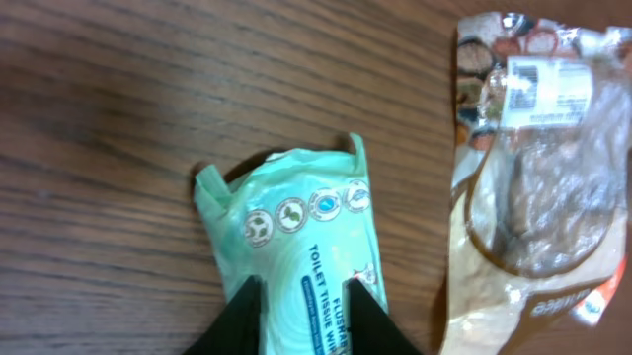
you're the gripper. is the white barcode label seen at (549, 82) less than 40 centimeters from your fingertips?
yes
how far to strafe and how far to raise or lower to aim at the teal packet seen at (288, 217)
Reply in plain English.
About 1 centimeter left and 1 centimeter up.
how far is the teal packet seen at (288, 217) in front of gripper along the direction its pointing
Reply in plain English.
3 centimeters in the pointing direction.
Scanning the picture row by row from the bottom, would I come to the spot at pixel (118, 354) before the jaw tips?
Yes.
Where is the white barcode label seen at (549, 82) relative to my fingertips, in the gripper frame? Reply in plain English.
The gripper should go 14 centimeters right, 4 centimeters up and 12 centimeters forward.
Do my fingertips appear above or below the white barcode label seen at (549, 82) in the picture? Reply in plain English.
The fingertips appear below the white barcode label seen at (549, 82) in the picture.
